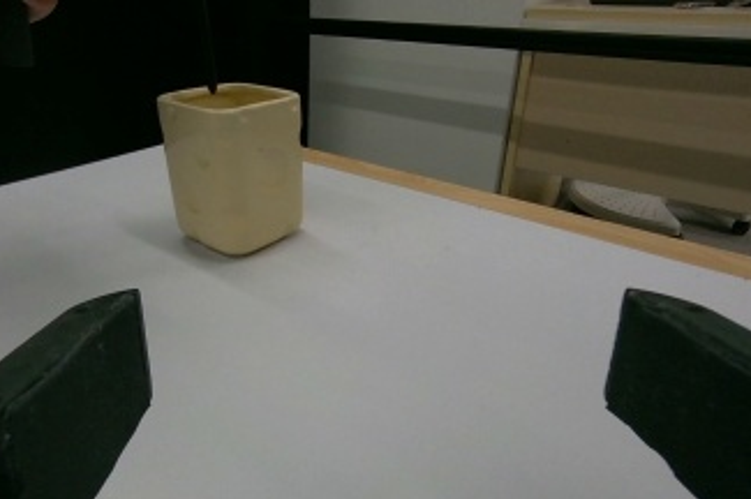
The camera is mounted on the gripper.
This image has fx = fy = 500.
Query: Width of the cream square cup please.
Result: 97 millimeters
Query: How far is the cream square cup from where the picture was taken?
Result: 323 millimeters
